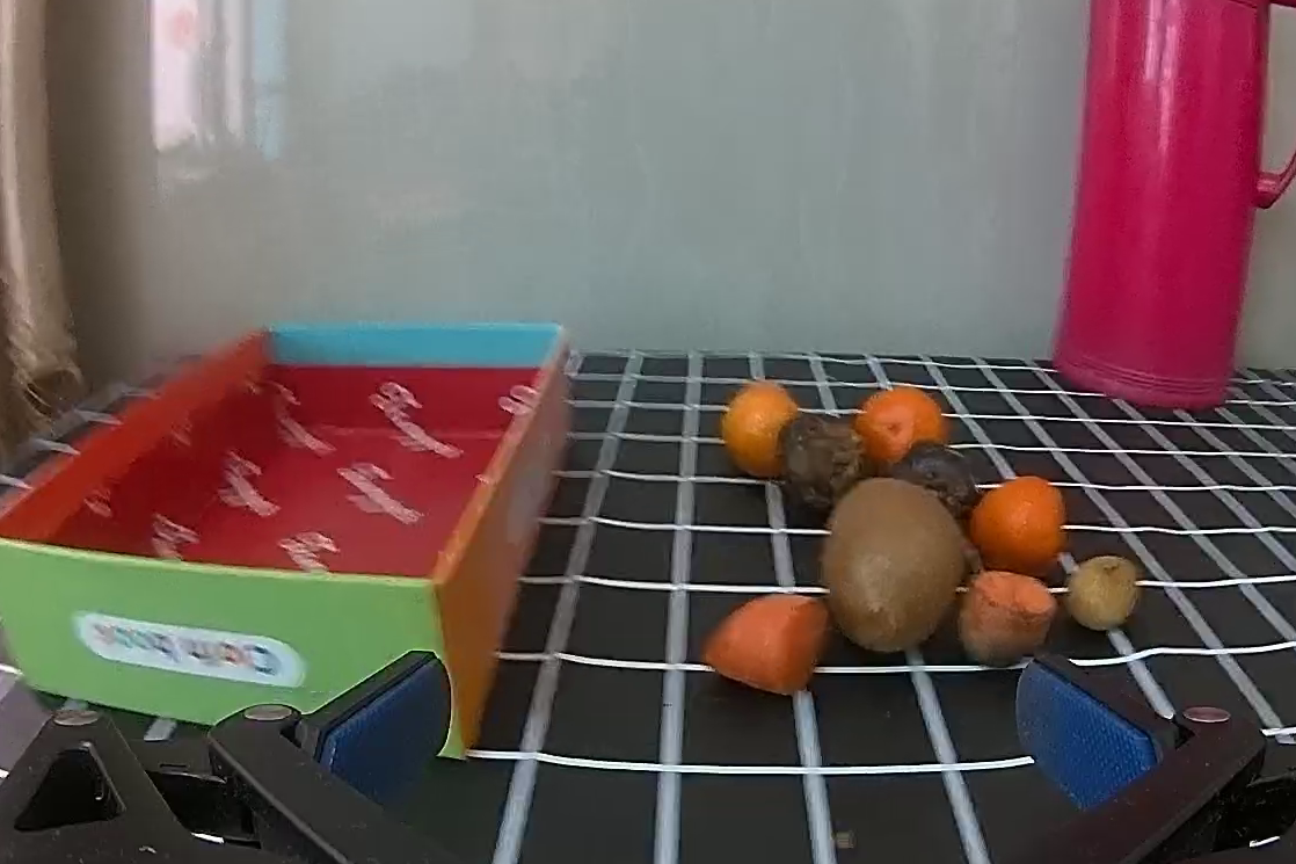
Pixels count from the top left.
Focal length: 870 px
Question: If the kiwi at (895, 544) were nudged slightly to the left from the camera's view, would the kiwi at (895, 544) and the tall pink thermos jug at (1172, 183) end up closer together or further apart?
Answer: Further apart.

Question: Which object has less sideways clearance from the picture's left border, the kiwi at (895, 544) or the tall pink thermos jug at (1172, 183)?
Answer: The kiwi.

